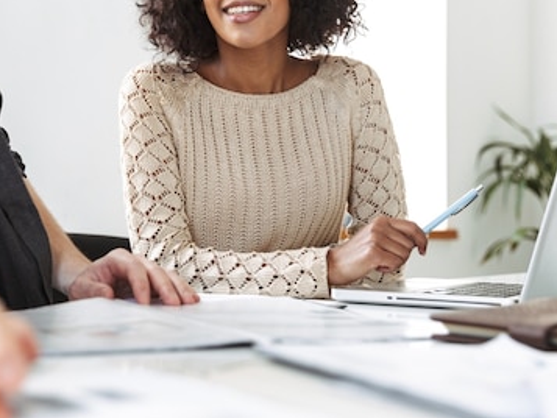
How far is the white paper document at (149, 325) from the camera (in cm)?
102.7
